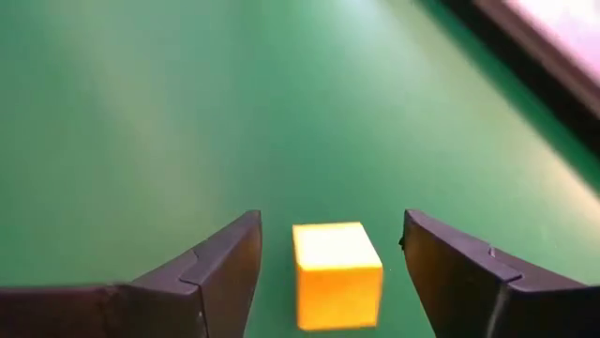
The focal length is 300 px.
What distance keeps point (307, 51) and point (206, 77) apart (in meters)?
0.06

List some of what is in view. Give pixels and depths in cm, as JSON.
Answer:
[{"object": "yellow cube", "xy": [335, 272], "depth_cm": 10.4}]

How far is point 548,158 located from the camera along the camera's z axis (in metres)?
0.16

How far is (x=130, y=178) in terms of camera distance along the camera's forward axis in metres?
0.13

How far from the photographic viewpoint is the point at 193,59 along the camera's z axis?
165 mm

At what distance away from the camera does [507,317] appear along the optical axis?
2.22 inches

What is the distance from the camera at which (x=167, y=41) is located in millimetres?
169

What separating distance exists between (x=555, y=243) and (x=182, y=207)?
169 mm

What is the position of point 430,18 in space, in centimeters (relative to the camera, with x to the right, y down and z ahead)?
(8.1, -9.8, 19.5)

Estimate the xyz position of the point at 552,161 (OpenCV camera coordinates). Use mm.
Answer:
(129, -5, 157)

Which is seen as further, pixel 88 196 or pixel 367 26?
pixel 367 26

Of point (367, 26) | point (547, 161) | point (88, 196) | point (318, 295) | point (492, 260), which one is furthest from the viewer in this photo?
point (367, 26)

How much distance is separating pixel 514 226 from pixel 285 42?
15.2 cm

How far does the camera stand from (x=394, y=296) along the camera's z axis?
123 millimetres

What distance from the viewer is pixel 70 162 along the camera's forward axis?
5.32 inches

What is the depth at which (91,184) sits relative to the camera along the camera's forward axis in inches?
5.19

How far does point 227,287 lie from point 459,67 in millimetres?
178

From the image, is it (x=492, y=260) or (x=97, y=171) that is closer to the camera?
(x=492, y=260)
